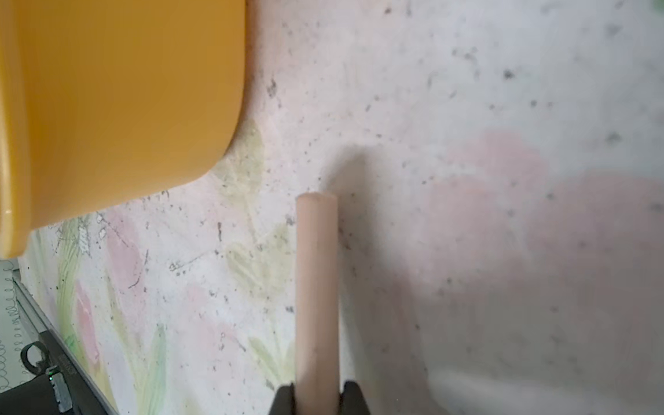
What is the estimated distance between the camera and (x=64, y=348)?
39.8 cm

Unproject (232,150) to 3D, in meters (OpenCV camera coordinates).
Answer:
(-0.035, -0.019, 0.134)

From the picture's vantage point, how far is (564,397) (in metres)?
0.078

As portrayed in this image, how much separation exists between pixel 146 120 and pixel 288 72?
4.0 cm

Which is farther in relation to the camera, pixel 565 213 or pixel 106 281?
pixel 106 281

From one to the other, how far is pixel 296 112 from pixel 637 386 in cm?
9.1

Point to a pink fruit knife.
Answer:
[316, 275]

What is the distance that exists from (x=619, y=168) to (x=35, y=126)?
10.6cm

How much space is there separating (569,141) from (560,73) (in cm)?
1.1

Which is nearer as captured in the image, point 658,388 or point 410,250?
point 658,388

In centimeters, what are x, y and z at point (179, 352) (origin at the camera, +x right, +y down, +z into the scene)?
(-7.7, 6.7, 19.6)

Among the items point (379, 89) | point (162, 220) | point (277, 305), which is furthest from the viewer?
point (162, 220)

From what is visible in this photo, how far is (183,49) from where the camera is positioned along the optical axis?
0.095m

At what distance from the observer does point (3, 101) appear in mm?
64

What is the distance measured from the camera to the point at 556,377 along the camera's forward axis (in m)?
0.078

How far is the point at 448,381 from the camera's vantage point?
0.308ft

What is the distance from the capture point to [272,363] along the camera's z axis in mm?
141

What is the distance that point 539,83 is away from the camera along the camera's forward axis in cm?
6.9
